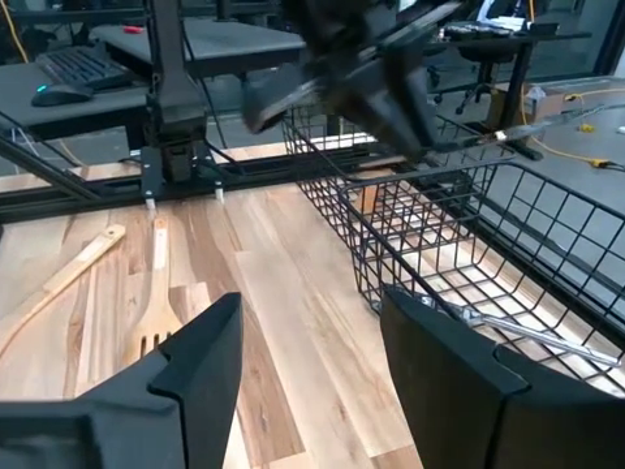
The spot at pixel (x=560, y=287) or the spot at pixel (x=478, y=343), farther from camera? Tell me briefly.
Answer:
Probably the spot at pixel (x=560, y=287).
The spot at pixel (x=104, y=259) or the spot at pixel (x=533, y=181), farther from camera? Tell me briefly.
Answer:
Probably the spot at pixel (x=533, y=181).
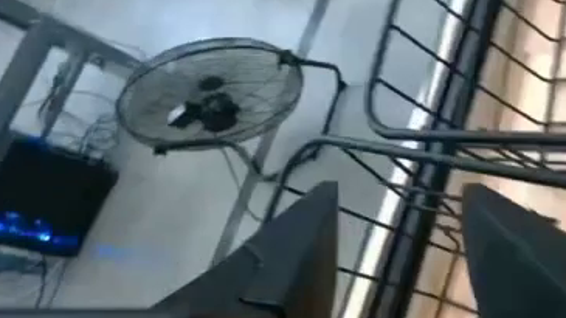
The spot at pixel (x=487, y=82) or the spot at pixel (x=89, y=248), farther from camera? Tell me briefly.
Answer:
Probably the spot at pixel (x=89, y=248).
